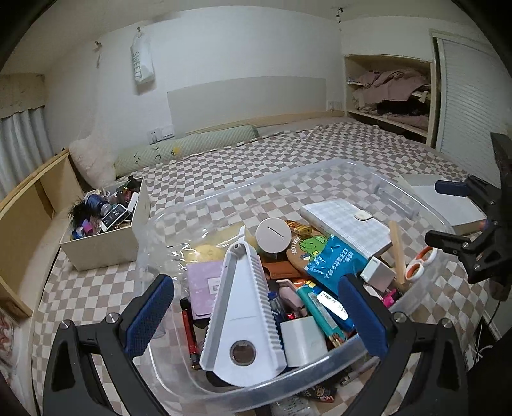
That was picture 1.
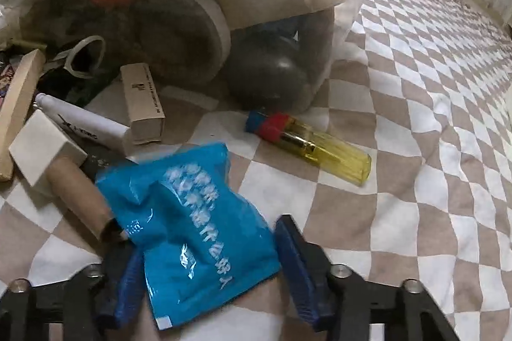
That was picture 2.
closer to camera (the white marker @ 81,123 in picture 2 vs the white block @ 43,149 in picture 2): the white block
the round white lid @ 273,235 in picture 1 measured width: 1.9 inches
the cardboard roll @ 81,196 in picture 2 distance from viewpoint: 4.3 inches
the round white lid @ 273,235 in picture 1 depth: 10.5 inches
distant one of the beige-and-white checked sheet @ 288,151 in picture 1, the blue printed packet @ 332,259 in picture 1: the beige-and-white checked sheet
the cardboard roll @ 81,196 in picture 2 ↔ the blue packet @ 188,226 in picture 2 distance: 2.1 inches
